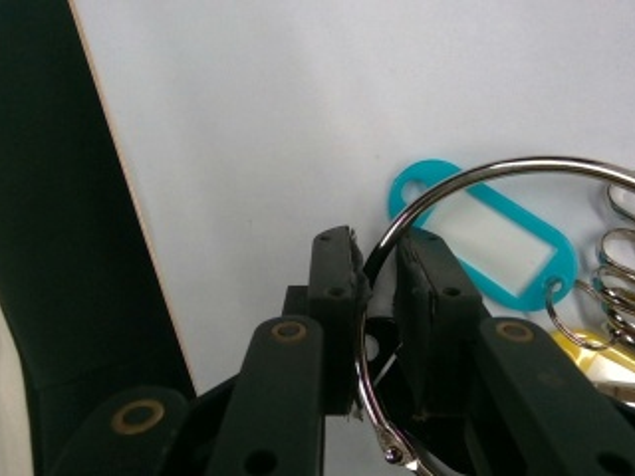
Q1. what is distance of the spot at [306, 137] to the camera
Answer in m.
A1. 0.118 m

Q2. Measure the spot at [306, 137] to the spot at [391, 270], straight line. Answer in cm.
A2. 4.5 cm

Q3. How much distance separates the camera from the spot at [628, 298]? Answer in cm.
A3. 9.0 cm

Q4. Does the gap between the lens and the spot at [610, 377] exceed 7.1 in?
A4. no

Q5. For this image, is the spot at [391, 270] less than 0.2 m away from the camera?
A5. yes

